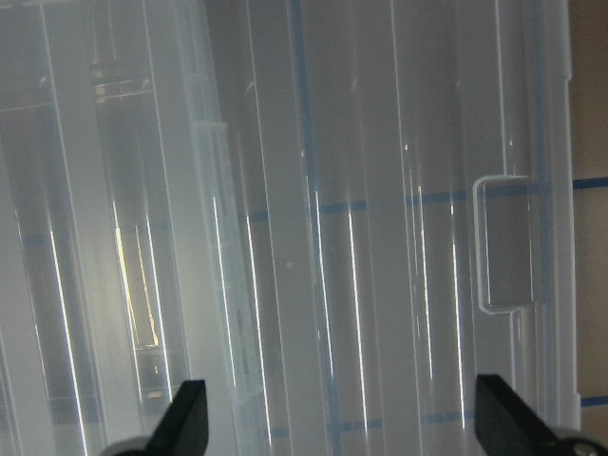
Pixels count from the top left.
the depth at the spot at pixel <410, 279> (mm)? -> 463 mm.
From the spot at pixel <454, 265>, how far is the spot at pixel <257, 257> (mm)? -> 205 mm.
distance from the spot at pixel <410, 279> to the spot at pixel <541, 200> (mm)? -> 156 mm.
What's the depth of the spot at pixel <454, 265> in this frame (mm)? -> 461 mm.
